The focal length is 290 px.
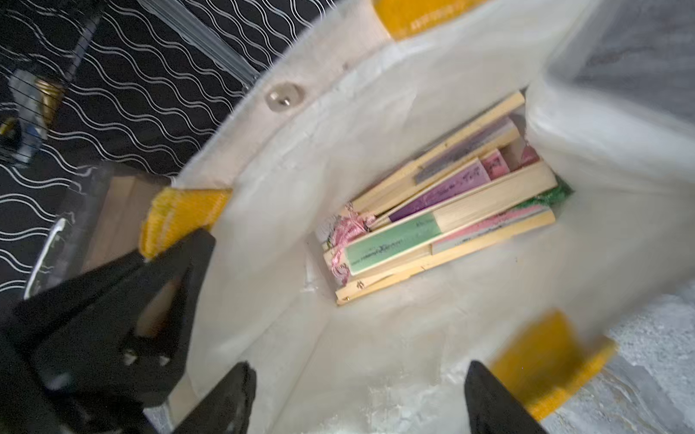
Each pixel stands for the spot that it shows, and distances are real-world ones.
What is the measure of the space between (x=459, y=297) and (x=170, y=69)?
2.360 feet

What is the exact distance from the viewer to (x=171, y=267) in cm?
15.8

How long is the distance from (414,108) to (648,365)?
0.829ft

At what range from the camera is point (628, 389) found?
0.689ft

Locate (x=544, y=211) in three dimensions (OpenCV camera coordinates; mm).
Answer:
(185, -5, 261)

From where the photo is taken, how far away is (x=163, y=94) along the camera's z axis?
645 mm

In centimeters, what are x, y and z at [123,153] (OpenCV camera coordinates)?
(-44.3, -11.8, 60.0)

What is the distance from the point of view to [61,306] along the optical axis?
0.135m

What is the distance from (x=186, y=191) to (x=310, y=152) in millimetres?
68

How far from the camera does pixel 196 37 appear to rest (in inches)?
25.50

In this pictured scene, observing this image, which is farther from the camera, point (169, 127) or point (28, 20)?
point (169, 127)

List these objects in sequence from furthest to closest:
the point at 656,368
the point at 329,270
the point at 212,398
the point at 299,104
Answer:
the point at 329,270 → the point at 656,368 → the point at 299,104 → the point at 212,398

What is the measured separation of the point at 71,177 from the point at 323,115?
61.8 centimetres

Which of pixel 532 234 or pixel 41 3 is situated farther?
pixel 41 3

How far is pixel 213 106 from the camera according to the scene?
28.75 inches

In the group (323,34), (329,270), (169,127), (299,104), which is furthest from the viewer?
(169,127)

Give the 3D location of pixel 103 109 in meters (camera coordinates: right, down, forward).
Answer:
(-0.459, -0.189, 0.573)

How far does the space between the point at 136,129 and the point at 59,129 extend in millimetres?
114

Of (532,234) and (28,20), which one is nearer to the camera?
(532,234)

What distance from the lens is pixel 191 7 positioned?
0.586 metres

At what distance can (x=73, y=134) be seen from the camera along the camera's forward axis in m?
0.542

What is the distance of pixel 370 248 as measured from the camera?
0.327 meters

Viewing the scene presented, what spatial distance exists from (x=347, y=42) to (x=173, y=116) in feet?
2.247
